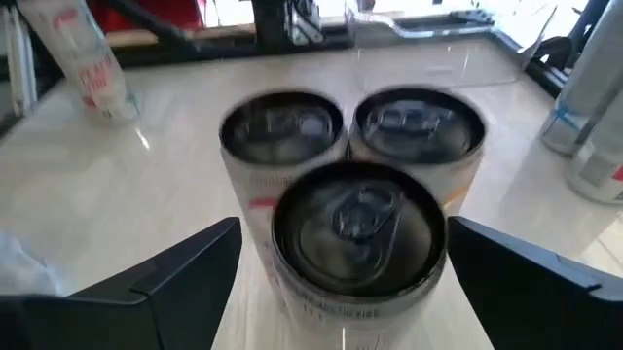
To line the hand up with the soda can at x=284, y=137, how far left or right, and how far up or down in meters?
0.024 m to the left and 0.024 m up.
